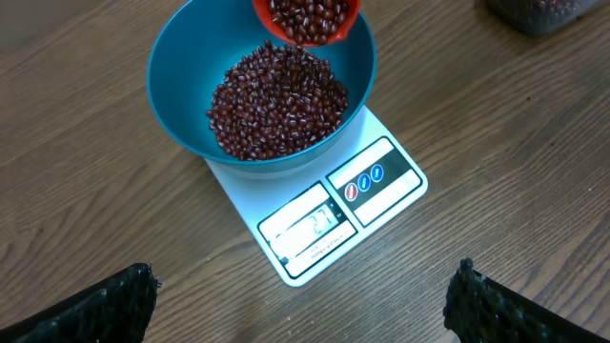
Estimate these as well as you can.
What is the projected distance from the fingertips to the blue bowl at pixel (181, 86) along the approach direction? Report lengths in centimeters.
19 cm

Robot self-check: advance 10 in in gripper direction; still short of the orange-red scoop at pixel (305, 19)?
No

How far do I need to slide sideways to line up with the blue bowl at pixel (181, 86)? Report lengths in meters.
Left by 0.10 m

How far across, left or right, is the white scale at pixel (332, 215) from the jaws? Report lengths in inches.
Right by 1 in

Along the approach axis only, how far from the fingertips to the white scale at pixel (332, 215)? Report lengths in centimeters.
15 cm

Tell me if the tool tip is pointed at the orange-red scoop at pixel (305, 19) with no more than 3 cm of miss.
No

